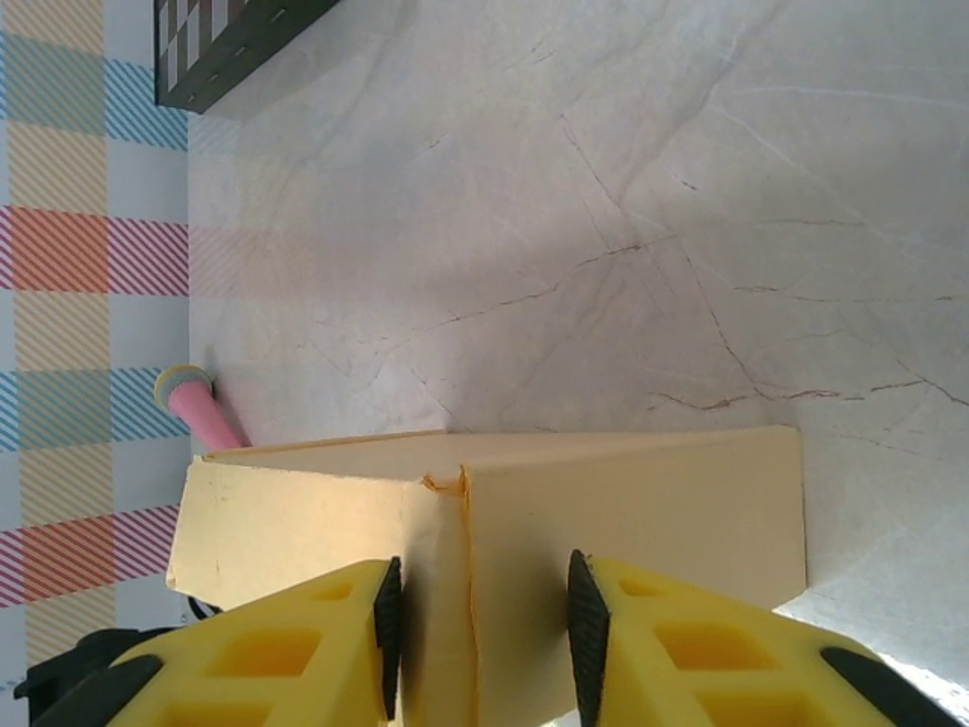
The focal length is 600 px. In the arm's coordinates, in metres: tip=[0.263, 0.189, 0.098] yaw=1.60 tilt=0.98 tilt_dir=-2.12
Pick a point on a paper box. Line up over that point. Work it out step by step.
Paper box: pixel (486, 514)
Where the gripper would land: (487, 589)
Gap right in the image ≈ 0.004 m
Gap up in the image ≈ 0.013 m
Image right, in the arm's axes = (cos(yaw), sin(yaw)) = (cos(1.60), sin(1.60)) = (-0.029, 1.000)
Image up, in the arm's axes = (-sin(yaw), cos(yaw)) = (-1.000, -0.029)
Move = gap right * image right + gap up * image up = 0.004 * (-0.029, 1.000) + 0.013 * (-1.000, -0.029) = (-0.013, 0.004) m
Goal = tip + move = (0.263, 0.189) + (-0.013, 0.004) = (0.250, 0.193) m
Distance to move = sqrt((-0.013)^2 + 0.004^2) = 0.014 m
Lined up already (within 0.02 m)? 0.014 < 0.02, so yes
